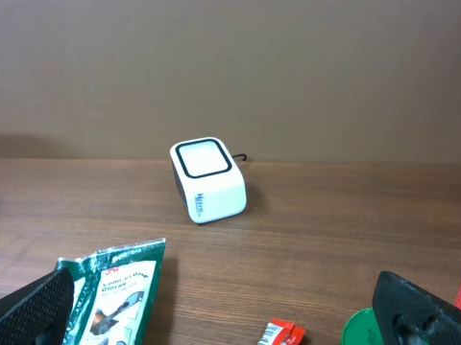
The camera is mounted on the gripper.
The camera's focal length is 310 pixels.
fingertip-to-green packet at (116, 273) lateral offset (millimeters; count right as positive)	-117
